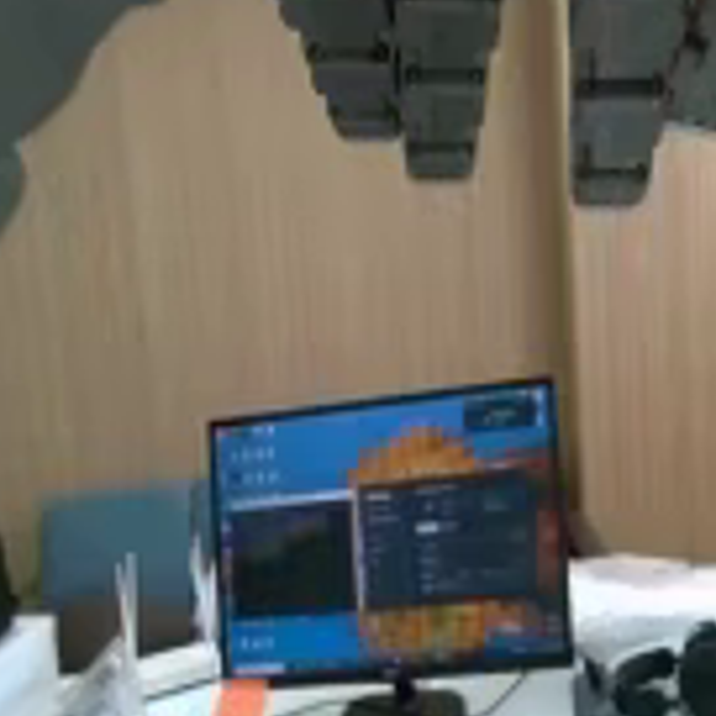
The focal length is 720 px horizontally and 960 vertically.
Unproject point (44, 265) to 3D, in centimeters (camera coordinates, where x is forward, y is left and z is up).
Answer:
(285.2, 119.0, 26.1)

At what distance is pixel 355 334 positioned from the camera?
2808 millimetres

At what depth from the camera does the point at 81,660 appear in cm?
201.4

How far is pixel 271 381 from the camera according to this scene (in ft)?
9.27

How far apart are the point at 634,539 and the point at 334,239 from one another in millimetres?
1386

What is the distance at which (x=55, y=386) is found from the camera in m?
2.86

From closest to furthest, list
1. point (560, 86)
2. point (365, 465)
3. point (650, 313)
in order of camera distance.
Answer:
point (365, 465) < point (650, 313) < point (560, 86)

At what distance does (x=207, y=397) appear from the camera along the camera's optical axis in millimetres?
2836

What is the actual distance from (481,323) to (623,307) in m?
0.55

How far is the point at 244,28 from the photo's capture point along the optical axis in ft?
9.18

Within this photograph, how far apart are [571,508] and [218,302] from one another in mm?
1445

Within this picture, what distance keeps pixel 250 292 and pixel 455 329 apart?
2.608 feet

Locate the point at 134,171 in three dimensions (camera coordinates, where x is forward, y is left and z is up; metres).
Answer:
(2.829, 0.842, 0.529)

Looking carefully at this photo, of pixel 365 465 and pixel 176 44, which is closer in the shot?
pixel 365 465

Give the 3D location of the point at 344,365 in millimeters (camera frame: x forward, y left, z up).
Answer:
(2814, 48, -26)

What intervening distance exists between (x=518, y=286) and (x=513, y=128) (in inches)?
17.58

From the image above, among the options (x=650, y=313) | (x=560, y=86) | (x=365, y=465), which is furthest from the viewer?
(x=560, y=86)

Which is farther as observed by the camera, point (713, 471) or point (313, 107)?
point (313, 107)

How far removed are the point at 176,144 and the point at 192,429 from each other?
81.5cm

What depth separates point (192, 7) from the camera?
2808 millimetres

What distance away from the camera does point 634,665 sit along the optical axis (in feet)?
3.53

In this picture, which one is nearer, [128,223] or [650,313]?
[650,313]

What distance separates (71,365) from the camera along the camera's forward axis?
2.86 metres
